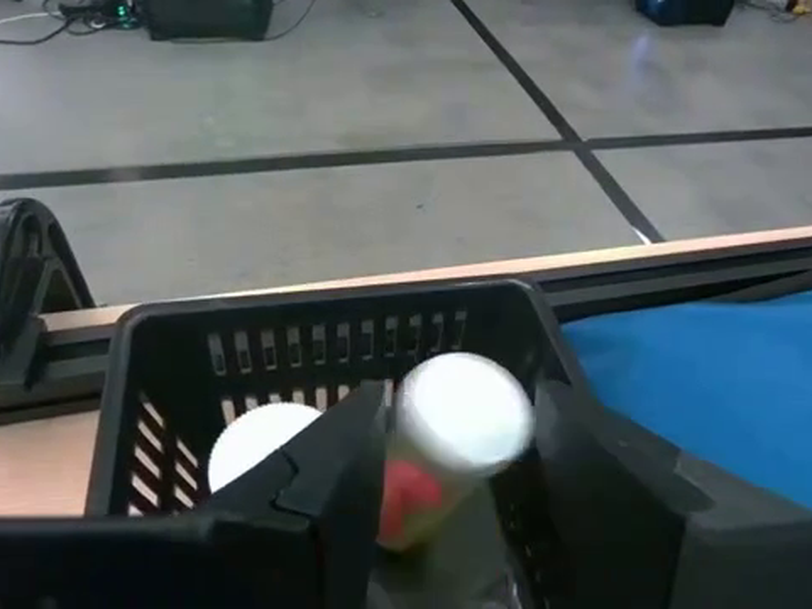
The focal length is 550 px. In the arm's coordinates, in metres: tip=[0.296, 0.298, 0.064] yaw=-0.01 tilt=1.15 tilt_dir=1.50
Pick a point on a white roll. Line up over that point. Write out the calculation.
White roll: at (455, 415)
Spot straight below the gripper: (428, 535)
Gap right in the image ≈ -0.005 m (measured in the arm's xy plane; from this camera angle, the point appears right of the landing spot)
Gap up in the image ≈ -0.010 m (measured in the arm's xy plane; from this camera angle, the point appears above the landing spot)
Image right, in the arm's axes = (cos(yaw), sin(yaw)) = (cos(-0.01), sin(-0.01)) = (1.000, -0.010)
Image up, in the arm's axes = (-sin(yaw), cos(yaw)) = (0.010, 1.000)
Move = gap right × image right + gap up × image up = -0.005 × (1.000, -0.010) + (-0.010) × (0.010, 1.000) = (-0.005, -0.010) m
New position = tip + move = (0.296, 0.298) + (-0.005, -0.010) = (0.291, 0.288) m
Distance to move = √((-0.005)² + (-0.010)²) = 0.011 m
Lined up before the move (within 0.02 m)? 0.011 < 0.02, so yes
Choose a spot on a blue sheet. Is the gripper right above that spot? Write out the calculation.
Blue sheet: at (789, 373)
Spot straight below the gripper: (428, 535)
Gap right in the image ≈ 0.086 m
Gap up in the image ≈ 0.023 m
Image right, in the arm's axes = (cos(yaw), sin(yaw)) = (cos(-0.01), sin(-0.01)) = (1.000, -0.010)
Image up, in the arm's axes = (-sin(yaw), cos(yaw)) = (0.010, 1.000)
Move = gap right × image right + gap up × image up = 0.086 × (1.000, -0.010) + 0.023 × (0.010, 1.000) = (0.086, 0.022) m
New position = tip + move = (0.296, 0.298) + (0.086, 0.022) = (0.382, 0.320) m
Distance to move = √(0.086² + 0.022²) = 0.089 m
Lined up (within 0.02 m)? 0.089 ≥ 0.02, so no
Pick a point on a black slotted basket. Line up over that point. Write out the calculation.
Black slotted basket: at (171, 389)
Spot straight below the gripper: (428, 535)
Gap right in the image ≈ -0.071 m
Gap up in the image ≈ 0.022 m
Image right, in the arm's axes = (cos(yaw), sin(yaw)) = (cos(-0.01), sin(-0.01)) = (1.000, -0.010)
Image up, in the arm's axes = (-sin(yaw), cos(yaw)) = (0.010, 1.000)
Move = gap right × image right + gap up × image up = -0.071 × (1.000, -0.010) + 0.022 × (0.010, 1.000) = (-0.071, 0.023) m
New position = tip + move = (0.296, 0.298) + (-0.071, 0.023) = (0.225, 0.321) m
Distance to move = √((-0.071)² + 0.023²) = 0.075 m
Lined up before the move (within 0.02 m)? 0.075 ≥ 0.02, so no
